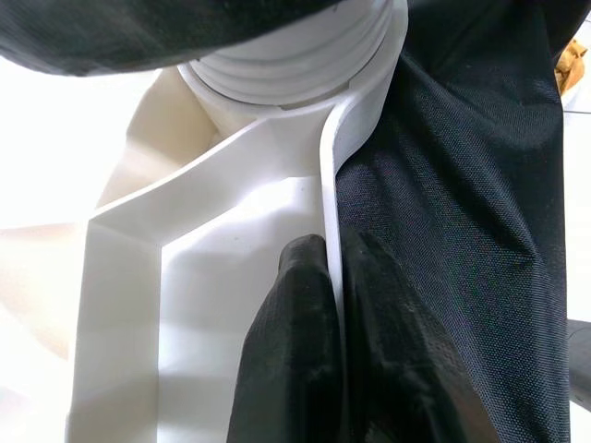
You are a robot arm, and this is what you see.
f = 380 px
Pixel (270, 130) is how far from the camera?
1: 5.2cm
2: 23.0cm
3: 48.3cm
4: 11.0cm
4: 11.0cm
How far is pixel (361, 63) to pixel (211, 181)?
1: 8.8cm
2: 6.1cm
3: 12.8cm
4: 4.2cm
2: 6.1cm
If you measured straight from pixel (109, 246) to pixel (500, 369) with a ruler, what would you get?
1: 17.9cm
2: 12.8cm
2: 12.8cm
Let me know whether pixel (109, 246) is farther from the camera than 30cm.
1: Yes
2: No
2: No
